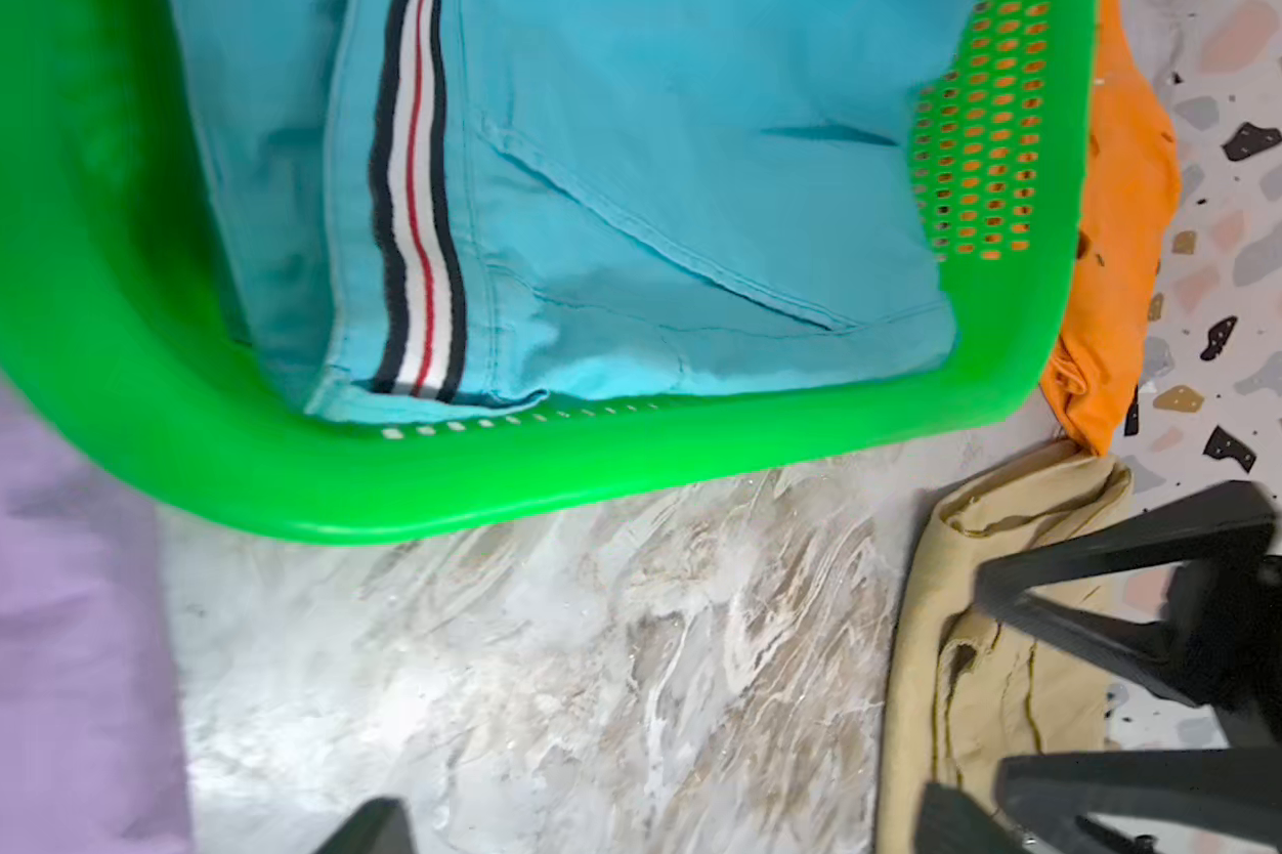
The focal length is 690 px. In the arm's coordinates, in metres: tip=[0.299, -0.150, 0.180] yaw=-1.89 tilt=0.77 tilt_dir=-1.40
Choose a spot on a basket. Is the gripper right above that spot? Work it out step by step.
Basket: pixel (26, 52)
Spot straight below the gripper: (336, 537)
Gap right in the image: about -0.060 m
Gap up in the image: about 0.099 m
Image right, in the arm's axes = (cos(yaw), sin(yaw)) = (cos(-1.89), sin(-1.89)) = (-0.314, -0.949)
Image up, in the arm's axes = (-sin(yaw), cos(yaw)) = (0.949, -0.314)
Move = gap right * image right + gap up * image up = -0.060 * (-0.314, -0.949) + 0.099 * (0.949, -0.314) = (0.113, 0.026) m
New position = tip + move = (0.299, -0.150) + (0.113, 0.026) = (0.412, -0.124) m
Distance to move = sqrt(0.113^2 + 0.026^2) = 0.116 m
Lined up (within 0.02 m)? 0.116 >= 0.02, so no
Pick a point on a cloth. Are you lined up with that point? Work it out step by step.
Cloth: pixel (565, 40)
Spot straight below the gripper: (336, 537)
Gap right in the image: about 0.059 m
Gap up in the image: about 0.141 m
Image right, in the arm's axes = (cos(yaw), sin(yaw)) = (cos(-1.89), sin(-1.89)) = (-0.314, -0.949)
Image up, in the arm's axes = (-sin(yaw), cos(yaw)) = (0.949, -0.314)
Move = gap right * image right + gap up * image up = 0.059 * (-0.314, -0.949) + 0.141 * (0.949, -0.314) = (0.115, -0.100) m
New position = tip + move = (0.299, -0.150) + (0.115, -0.100) = (0.414, -0.250) m
Distance to move = sqrt(0.115^2 + (-0.100)^2) = 0.152 m
Lined up (within 0.02 m)? 0.152 >= 0.02, so no
